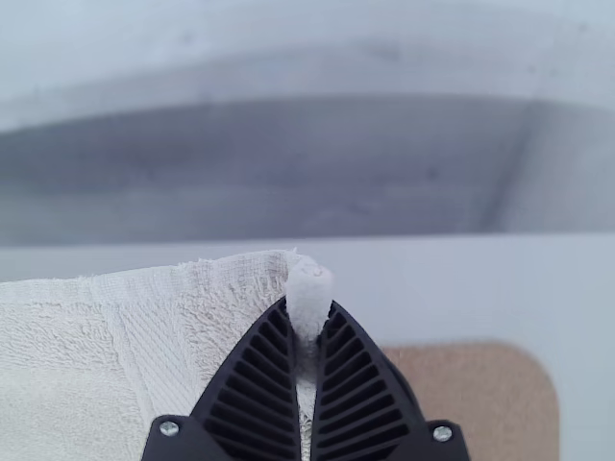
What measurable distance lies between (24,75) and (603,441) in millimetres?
541

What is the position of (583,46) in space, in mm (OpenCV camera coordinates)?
(242, -176, 384)

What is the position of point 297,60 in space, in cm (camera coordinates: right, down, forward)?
(-1.4, -15.1, 41.8)

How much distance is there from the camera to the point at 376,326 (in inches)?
10.20

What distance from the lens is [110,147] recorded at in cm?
49.4

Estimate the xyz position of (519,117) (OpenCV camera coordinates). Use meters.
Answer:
(0.198, -0.120, 0.465)

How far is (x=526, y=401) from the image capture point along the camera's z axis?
23.5 centimetres

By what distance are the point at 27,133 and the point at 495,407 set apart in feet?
1.63

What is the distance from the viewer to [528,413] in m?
0.23

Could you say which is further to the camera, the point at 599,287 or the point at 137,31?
the point at 137,31

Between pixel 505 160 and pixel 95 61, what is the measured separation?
415 mm

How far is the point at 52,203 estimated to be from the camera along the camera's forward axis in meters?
0.56

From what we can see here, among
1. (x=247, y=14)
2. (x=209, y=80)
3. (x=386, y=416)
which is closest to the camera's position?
(x=386, y=416)

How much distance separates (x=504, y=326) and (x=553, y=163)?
336mm

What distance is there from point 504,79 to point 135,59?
0.33 meters

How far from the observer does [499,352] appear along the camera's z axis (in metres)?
0.25

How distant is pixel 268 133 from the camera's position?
1.593 ft

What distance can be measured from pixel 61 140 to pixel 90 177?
6.1 cm

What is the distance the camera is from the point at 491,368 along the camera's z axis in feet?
0.80

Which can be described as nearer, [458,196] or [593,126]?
[593,126]

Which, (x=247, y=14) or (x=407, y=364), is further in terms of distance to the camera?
(x=247, y=14)

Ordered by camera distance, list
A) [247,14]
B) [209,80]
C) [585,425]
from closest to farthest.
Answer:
[585,425] → [247,14] → [209,80]

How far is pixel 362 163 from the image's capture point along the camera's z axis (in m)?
0.52
